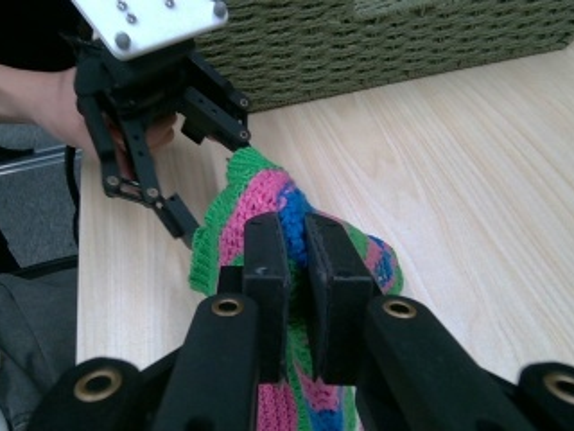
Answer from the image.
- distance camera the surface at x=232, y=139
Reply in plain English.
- About 24.8 cm from the camera.
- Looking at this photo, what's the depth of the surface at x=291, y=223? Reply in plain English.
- Estimated at 11.1 cm.
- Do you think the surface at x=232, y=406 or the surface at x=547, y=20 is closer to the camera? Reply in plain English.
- Going with the surface at x=232, y=406.
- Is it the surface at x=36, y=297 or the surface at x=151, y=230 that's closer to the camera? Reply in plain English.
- That would be the surface at x=151, y=230.
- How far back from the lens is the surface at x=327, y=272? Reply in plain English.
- I'd estimate 7.8 cm.
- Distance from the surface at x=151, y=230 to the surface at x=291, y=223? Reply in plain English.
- Roughly 21.0 cm in a straight line.
